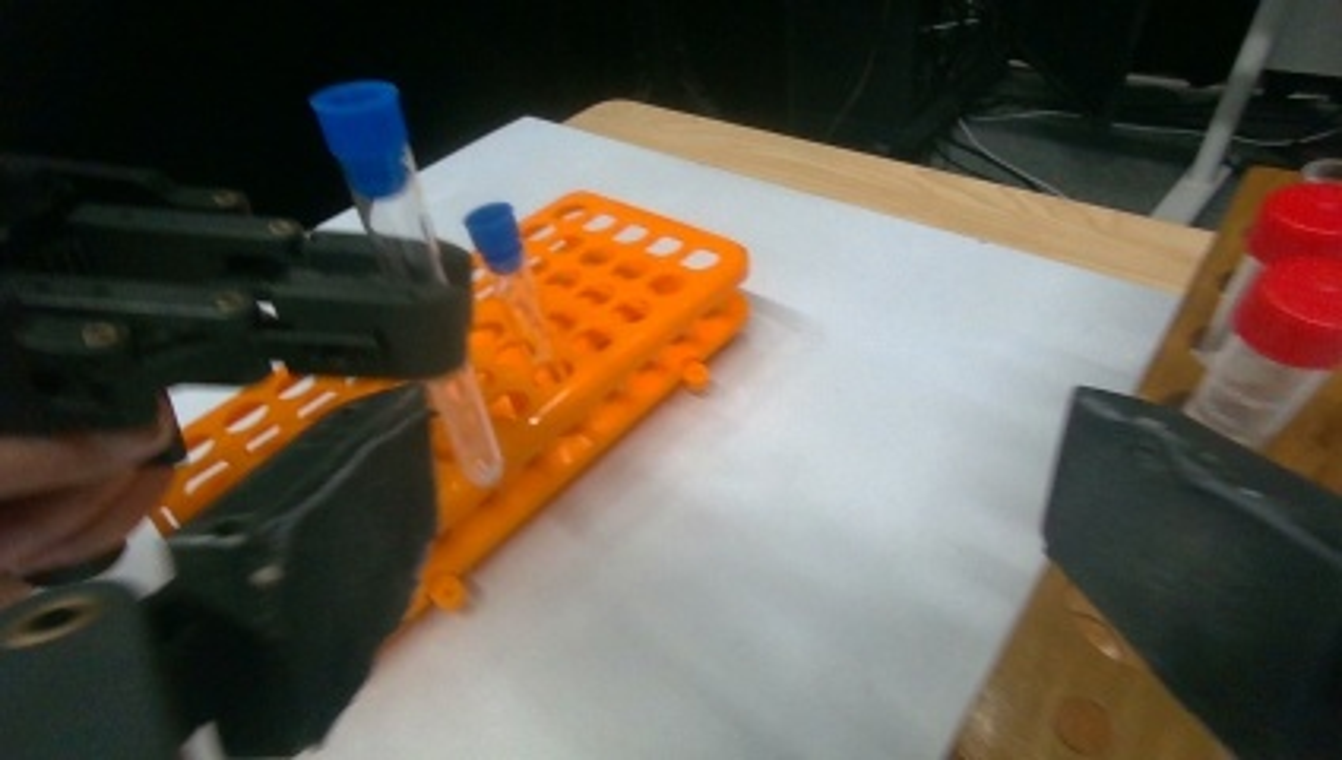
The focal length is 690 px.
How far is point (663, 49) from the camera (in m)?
1.50
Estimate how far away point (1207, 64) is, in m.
1.69
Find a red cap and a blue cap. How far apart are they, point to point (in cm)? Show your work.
Red cap: pixel (1289, 315), depth ≈ 12.5 cm
Blue cap: pixel (356, 106), depth ≈ 13.4 cm
Offset across the image ≈ 18.0 cm
Depth offset = 13.4 - 12.5 = 0.9 cm
Straight-line distance = √(offset across the image² + depth offset²) = √(18.0² + 0.9²) = 18.0 cm
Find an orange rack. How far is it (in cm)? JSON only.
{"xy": [640, 277], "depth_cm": 32.0}
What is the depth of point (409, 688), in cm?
23.4
